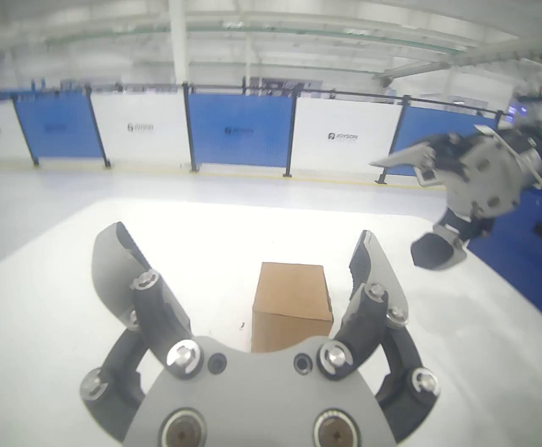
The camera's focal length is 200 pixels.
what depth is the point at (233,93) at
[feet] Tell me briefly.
Looks like 8.9 feet.
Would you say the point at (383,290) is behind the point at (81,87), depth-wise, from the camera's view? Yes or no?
No.
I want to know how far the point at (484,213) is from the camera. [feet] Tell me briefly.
Somewhere near 0.6 feet.
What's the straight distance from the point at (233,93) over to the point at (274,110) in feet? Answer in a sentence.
They're about 2.0 feet apart.
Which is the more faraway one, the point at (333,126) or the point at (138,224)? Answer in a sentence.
That's the point at (333,126).
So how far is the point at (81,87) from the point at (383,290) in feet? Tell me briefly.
About 13.8 feet, straight-line.
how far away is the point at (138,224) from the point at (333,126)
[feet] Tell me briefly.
Just about 9.8 feet.
